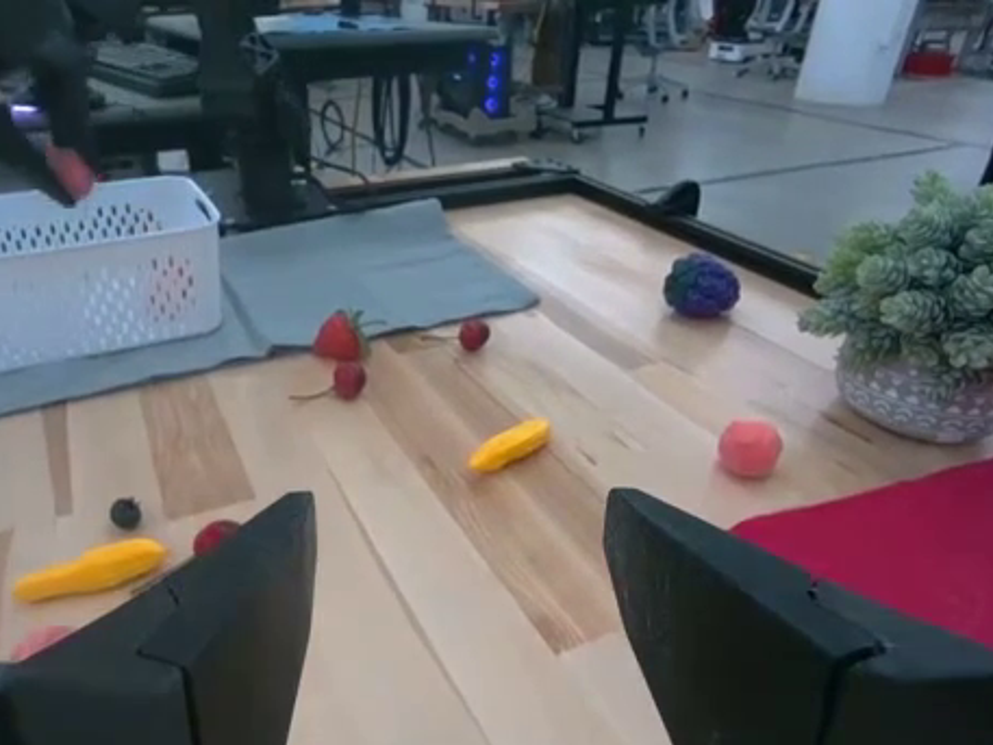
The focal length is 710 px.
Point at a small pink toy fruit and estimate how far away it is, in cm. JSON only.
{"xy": [748, 446], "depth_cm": 37.6}
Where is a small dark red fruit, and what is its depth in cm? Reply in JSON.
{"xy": [472, 335], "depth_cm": 50.0}
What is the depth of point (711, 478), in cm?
38.3
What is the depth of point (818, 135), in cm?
469.5
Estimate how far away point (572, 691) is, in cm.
27.1
